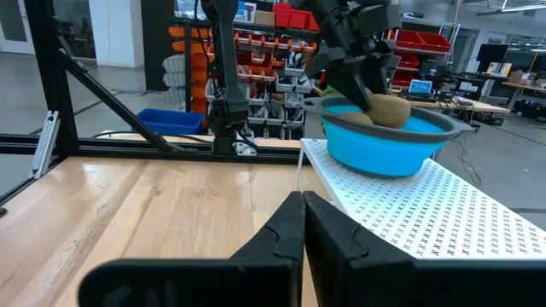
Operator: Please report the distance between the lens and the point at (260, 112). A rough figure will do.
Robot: 2.3 m.
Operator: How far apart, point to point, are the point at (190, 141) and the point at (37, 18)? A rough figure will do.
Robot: 0.4 m.
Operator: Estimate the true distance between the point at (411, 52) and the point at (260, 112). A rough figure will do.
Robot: 3.4 m.
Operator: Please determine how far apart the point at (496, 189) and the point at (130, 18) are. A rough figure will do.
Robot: 5.6 m.
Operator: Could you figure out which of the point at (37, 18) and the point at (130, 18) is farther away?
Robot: The point at (130, 18).
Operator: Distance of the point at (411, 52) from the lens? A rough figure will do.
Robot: 4.4 m.
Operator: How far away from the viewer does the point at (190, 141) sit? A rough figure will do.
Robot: 0.8 m.
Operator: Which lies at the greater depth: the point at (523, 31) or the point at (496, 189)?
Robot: The point at (523, 31).
